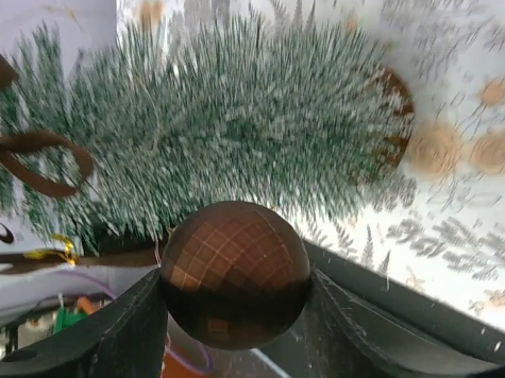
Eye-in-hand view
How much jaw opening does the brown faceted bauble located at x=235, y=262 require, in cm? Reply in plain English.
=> The brown faceted bauble located at x=235, y=262 is approximately 4.5 cm in width.
